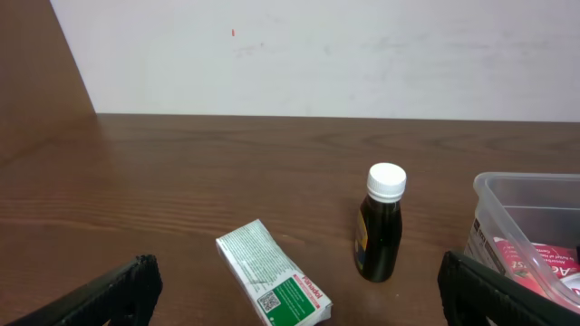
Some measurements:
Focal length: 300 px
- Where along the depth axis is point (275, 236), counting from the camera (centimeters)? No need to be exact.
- 33 cm
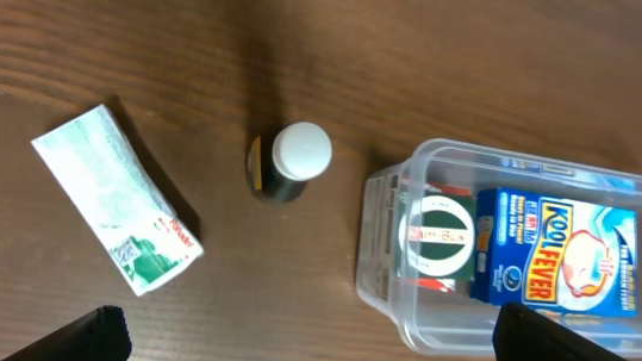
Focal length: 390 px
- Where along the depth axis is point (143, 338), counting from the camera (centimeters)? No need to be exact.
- 27 cm
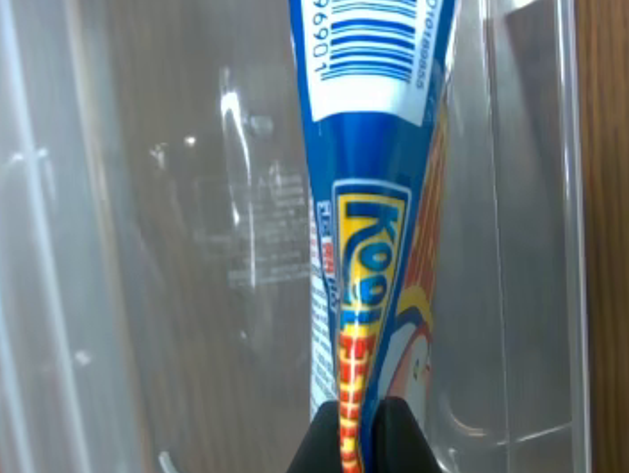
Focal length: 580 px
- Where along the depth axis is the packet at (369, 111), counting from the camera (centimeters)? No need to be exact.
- 8 cm
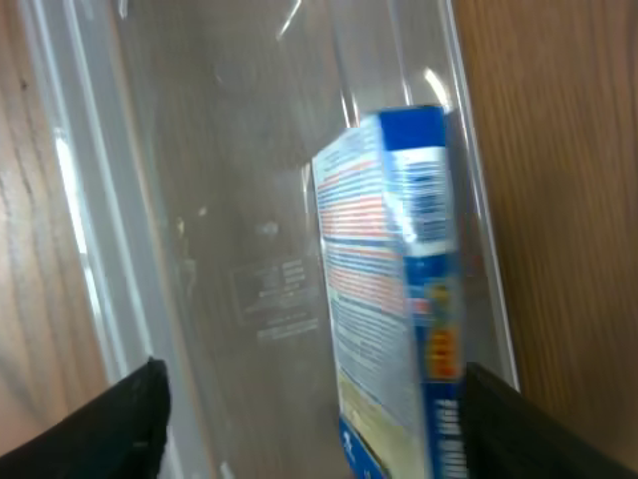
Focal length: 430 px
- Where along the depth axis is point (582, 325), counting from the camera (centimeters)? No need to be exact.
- 29 cm
